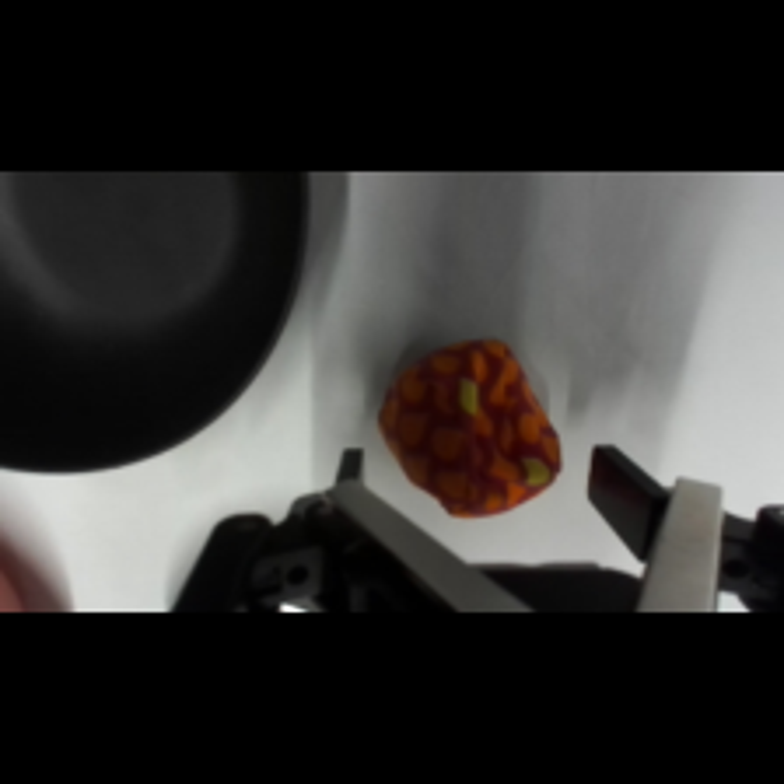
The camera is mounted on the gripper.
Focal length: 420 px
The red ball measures 52 mm across.
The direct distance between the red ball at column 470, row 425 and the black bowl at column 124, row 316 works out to 146 mm.
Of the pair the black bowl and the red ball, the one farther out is the black bowl.
